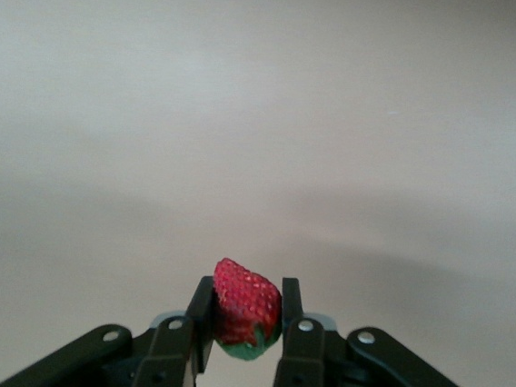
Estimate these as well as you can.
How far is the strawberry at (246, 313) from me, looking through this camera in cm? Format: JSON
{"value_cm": 12.7}
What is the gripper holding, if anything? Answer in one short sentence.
The gripper is holding a strawberry.
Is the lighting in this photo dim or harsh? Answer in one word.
Dim
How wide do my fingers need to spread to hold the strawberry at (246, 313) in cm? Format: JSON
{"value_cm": 2.6}
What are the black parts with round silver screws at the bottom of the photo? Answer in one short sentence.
They are the jaws of the gripper.
